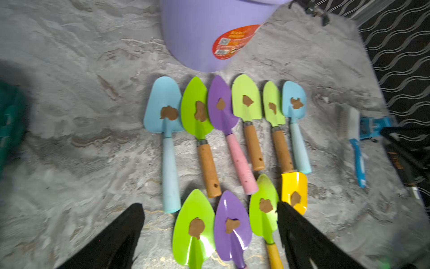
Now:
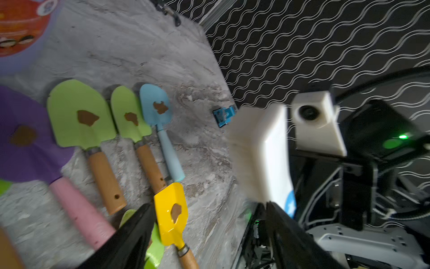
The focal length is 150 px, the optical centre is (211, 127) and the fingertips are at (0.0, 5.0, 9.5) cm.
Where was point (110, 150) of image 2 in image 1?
[256, 127]
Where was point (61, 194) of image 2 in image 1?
[231, 143]
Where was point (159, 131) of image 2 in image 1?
[291, 123]
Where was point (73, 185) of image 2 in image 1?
[236, 141]
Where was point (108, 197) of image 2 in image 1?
[255, 157]
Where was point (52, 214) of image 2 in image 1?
[224, 153]
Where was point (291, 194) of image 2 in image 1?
out of view
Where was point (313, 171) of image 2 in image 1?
out of view
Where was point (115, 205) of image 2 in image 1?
[258, 164]
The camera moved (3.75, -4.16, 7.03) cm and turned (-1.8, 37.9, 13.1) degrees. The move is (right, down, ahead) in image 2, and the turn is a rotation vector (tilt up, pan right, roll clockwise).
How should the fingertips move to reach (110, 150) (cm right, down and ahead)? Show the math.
Same point in image 1: (256, 127)
Lens distortion: small
With the camera's turn undone = (256, 127) rotated by (1.8, -37.9, -13.1) degrees = (152, 124)
Disparity in x = 152 - 110 = 42 px
Pixels from centre = 152 - 211 = -59 px
Depth = (focal length * move right - pixels from centre * move ahead) / disparity = (150 * 3.75 - (-59) * 7.03) / 42 = (562.5 - (-414.77)) / 42 = 977.27 / 42 = 23.3 cm
Right of the camera: about -15.7 cm
Down from the camera: about 3.4 cm
From the fingertips = (right, down, depth) - fingertips = (-15.7, 3.4, 23.3) - (0.0, 5.0, 9.5) = (-15.7, -1.6, 13.8) cm
Would closing now pinch that exact spot? no
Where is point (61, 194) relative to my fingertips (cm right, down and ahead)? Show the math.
Same point in image 1: (231, 143)
Lens distortion: small
With the camera's turn undone = (231, 143) rotated by (1.8, -37.9, -13.1) degrees = (128, 147)
Disparity in x = 128 - 61 = 67 px
Pixels from centre = 128 - 211 = -83 px
Depth = (focal length * move right - pixels from centre * move ahead) / disparity = (150 * 3.75 - (-83) * 7.03) / 67 = (562.5 - (-583.49)) / 67 = 1145.99 / 67 = 17.1 cm
Right of the camera: about -17.2 cm
Down from the camera: about 7.1 cm
From the fingertips = (right, down, depth) - fingertips = (-17.2, 7.1, 17.1) - (0.0, 5.0, 9.5) = (-17.2, 2.1, 7.6) cm
Would closing now pinch that exact spot? no
